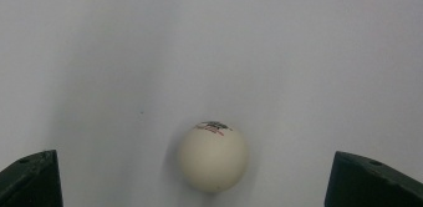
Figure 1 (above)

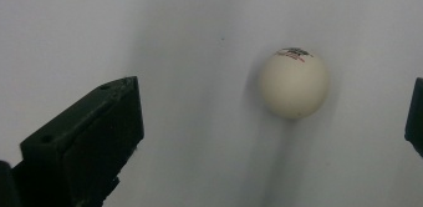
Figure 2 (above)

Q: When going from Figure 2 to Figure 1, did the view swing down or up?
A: up
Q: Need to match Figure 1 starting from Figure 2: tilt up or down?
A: up
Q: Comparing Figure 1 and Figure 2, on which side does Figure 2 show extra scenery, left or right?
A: left
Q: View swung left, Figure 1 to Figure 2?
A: yes
